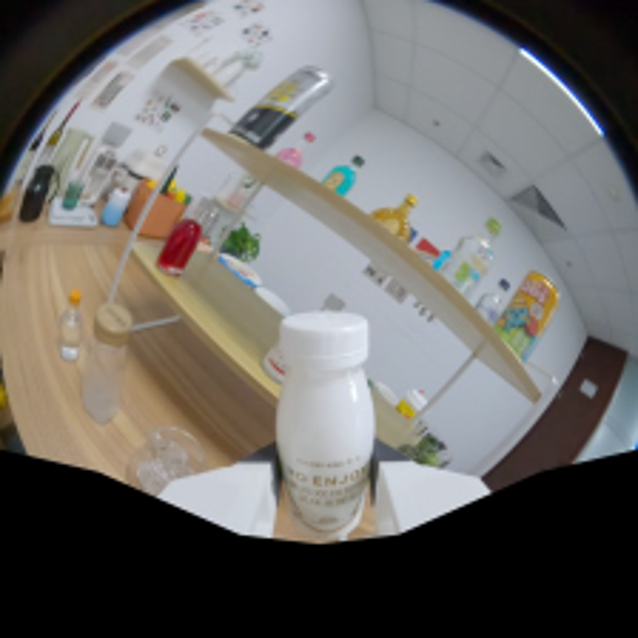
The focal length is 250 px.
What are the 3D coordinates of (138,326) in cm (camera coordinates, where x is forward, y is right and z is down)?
(35.1, -31.7, 0.9)

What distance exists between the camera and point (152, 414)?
25.5 centimetres

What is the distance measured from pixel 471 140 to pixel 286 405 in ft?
7.484

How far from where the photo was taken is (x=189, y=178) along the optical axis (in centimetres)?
99.5

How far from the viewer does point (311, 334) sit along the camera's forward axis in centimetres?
8.0

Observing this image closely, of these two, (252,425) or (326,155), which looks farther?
(326,155)

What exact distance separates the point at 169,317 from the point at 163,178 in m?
0.315

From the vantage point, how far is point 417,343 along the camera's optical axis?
77.85 inches

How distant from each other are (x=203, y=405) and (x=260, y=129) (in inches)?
14.98

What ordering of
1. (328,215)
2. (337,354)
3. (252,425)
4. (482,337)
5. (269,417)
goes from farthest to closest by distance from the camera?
(269,417) > (252,425) > (328,215) > (482,337) > (337,354)

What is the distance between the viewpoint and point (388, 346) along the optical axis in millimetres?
2023

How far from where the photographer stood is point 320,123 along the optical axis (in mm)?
1443

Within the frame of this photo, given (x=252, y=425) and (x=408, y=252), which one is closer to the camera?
(x=408, y=252)

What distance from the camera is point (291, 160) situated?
1.016ft

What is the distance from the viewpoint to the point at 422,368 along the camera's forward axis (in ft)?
6.547

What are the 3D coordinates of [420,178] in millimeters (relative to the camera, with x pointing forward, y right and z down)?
(1780, 880, -1247)

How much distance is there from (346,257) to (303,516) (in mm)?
2003

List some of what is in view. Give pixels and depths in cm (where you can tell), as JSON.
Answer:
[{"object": "clear glass cup", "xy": [166, 459]}, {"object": "white capped bottle", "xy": [323, 414], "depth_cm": 8.5}, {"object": "wooden bench", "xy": [58, 306]}, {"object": "long shelf", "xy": [371, 234], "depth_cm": 18.7}]
